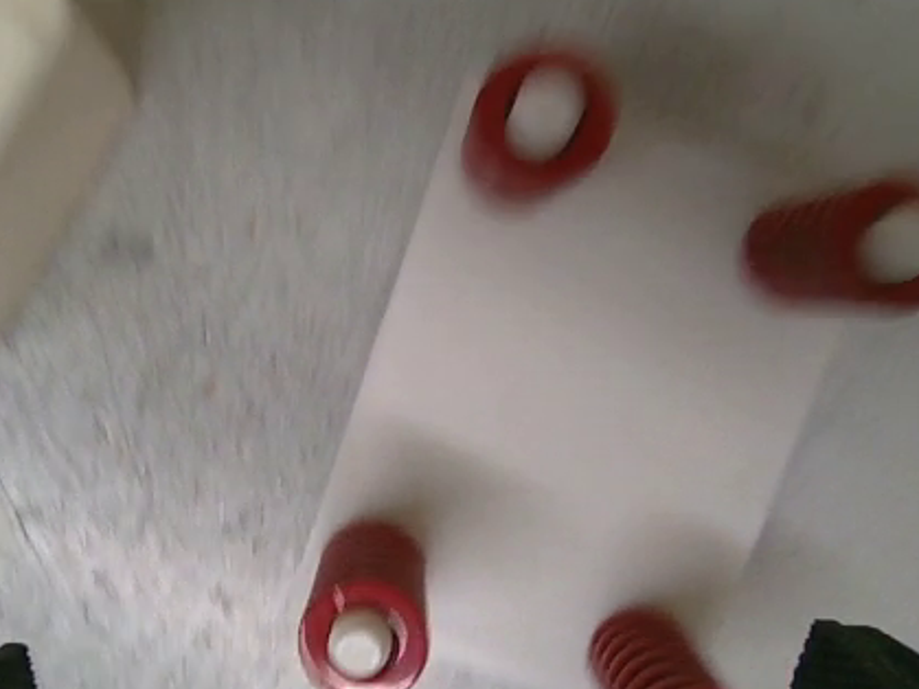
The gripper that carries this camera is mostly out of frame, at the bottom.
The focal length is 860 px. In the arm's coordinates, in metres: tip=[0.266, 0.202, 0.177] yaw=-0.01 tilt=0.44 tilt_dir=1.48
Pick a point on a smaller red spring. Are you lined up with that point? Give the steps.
Smaller red spring: at (654, 679)
Spot straight below the gripper: (389, 488)
Offset right in the image ≈ 0.061 m
Offset up in the image ≈ -0.040 m
Image right, in the arm's axes = (cos(yaw), sin(yaw)) = (cos(-0.01), sin(-0.01)) = (1.000, -0.010)
Image up, in the arm's axes = (-sin(yaw), cos(yaw)) = (0.010, 1.000)
Move = offset right · image right + offset up · image up = 0.061 · (1.000, -0.010) + (-0.040) · (0.010, 1.000) = (0.061, -0.041) m
Target = tip + move = (0.266, 0.202) + (0.061, -0.041) = (0.327, 0.161) m
Distance to move = √(0.061² + (-0.041)²) = 0.073 m
Lined up (within 0.02 m)? 0.073 ≥ 0.02, so no
